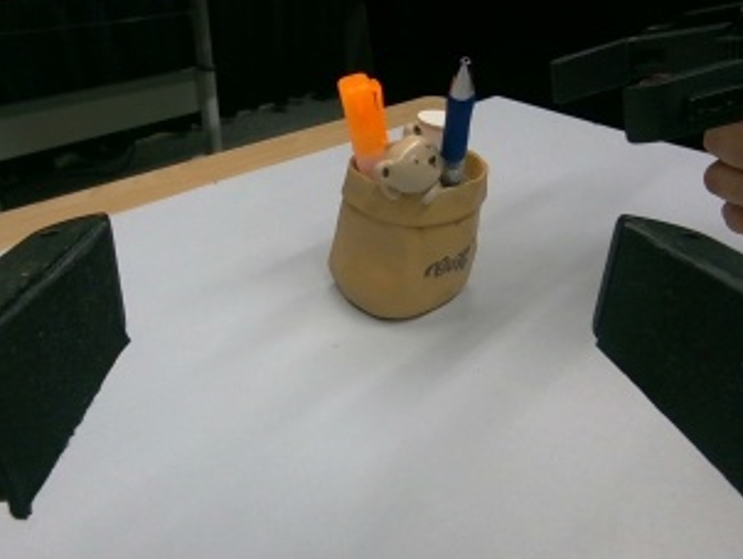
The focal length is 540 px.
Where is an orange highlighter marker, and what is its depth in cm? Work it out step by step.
Pixel: (357, 87)
Edges: (347, 127), (385, 118)
Span in pixels = √((385 - 347)² + (127 - 118)²) = 39 px
Real span ≈ 1.9 cm
Distance from the camera = focal length × real span / span in pixels = 540 × 1.9 / 39 = 26.3 cm
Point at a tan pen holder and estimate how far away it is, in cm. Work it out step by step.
Pixel: (402, 257)
Edges: (338, 220), (476, 244)
Span in pixels = √((476 - 338)² + (244 - 220)²) = 140 px
Real span ≈ 7.7 cm
Distance from the camera = focal length × real span / span in pixels = 540 × 7.7 / 140 = 29.7 cm
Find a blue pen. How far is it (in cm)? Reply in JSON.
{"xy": [463, 89], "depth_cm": 22.3}
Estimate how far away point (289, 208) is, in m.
0.414
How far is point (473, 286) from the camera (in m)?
0.328
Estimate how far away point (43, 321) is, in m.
0.073
